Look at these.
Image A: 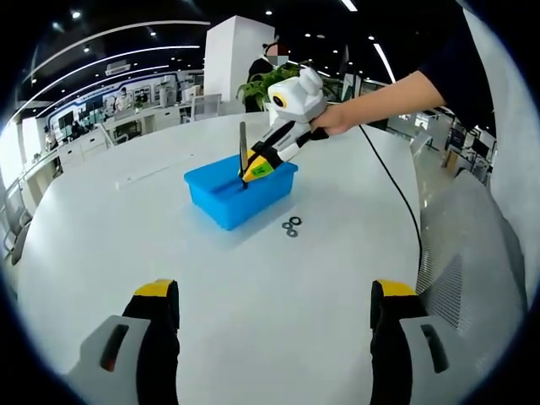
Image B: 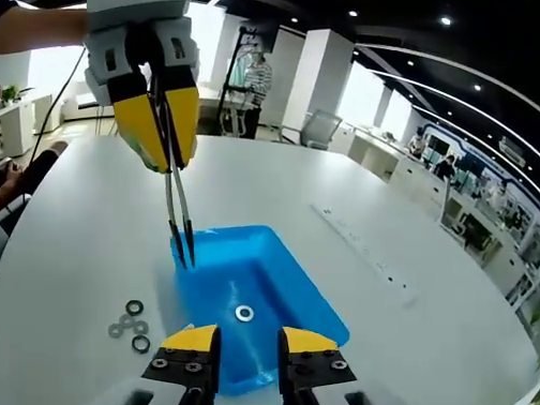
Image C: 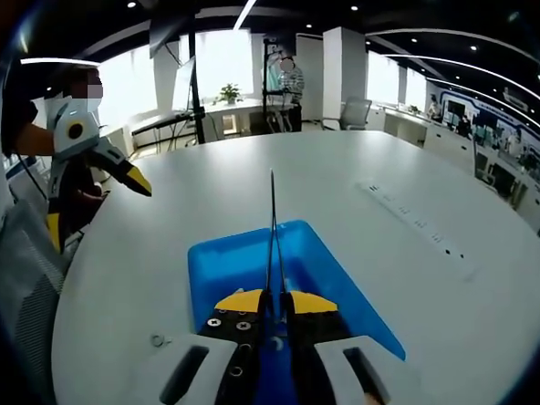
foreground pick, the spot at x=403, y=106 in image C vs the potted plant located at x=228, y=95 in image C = potted plant located at x=228, y=95 in image C
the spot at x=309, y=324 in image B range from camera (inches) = 8.0
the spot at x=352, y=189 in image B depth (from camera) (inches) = 26.8
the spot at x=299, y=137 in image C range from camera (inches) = 26.9
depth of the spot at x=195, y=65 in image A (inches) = 149.1
